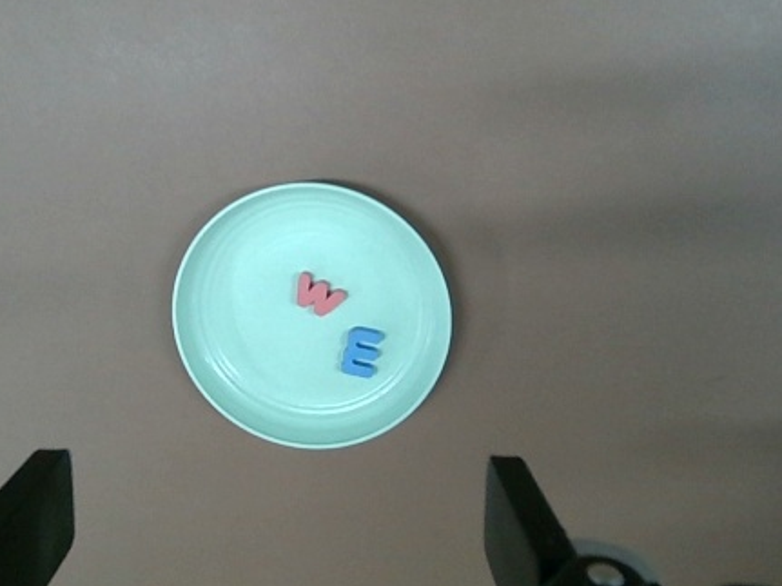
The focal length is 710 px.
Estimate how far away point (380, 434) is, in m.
0.54
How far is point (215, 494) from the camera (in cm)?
57.0
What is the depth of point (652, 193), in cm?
48.1
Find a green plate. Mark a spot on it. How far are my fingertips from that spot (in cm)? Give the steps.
Where the fingertips would meet: pixel (280, 491), depth ≈ 16.4 cm
Green plate: pixel (265, 334), depth ≈ 52.9 cm
Forward = object depth - fingertip depth = 52.9 - 16.4 = 36.5 cm
Right of the fingertips ≈ -3.4 cm
Down from the fingertips ≈ 2.0 cm
Straight-line distance = √(forward² + right² + down²) = √(36.5² + (-3.4)² + 2.0²) = 36.7 cm
